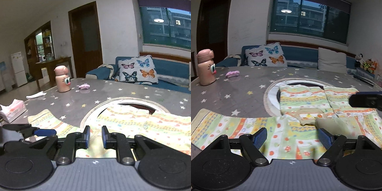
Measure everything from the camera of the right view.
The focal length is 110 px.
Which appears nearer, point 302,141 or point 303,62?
point 302,141

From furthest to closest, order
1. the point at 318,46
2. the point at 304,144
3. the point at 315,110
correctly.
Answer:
the point at 318,46 → the point at 315,110 → the point at 304,144

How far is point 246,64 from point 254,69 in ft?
3.784

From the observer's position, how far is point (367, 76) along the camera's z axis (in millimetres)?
1577

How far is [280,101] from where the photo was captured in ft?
1.020

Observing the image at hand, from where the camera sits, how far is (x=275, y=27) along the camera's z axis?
2.306 m

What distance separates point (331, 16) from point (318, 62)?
1652 millimetres

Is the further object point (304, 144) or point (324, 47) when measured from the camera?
point (324, 47)

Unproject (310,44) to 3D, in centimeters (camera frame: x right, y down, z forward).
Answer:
(48.4, -108.3, 210.1)

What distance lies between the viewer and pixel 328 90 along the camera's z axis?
0.402 metres

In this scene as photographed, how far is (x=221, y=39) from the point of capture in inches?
72.33

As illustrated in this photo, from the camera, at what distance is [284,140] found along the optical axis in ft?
0.603

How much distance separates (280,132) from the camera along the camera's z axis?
199 millimetres

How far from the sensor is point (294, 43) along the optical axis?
2.086 meters

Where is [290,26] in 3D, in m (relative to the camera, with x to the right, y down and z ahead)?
(0.083, -1.716, 2.319)

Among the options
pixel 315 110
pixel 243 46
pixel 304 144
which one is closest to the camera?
pixel 304 144

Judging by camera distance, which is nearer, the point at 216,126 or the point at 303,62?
the point at 216,126

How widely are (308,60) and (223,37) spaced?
186.2cm

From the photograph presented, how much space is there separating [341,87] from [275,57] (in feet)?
4.482

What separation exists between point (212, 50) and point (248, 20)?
1.051 m

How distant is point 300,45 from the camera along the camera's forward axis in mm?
2080

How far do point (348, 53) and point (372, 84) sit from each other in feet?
6.867

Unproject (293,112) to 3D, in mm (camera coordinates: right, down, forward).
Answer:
(18, 42, 266)
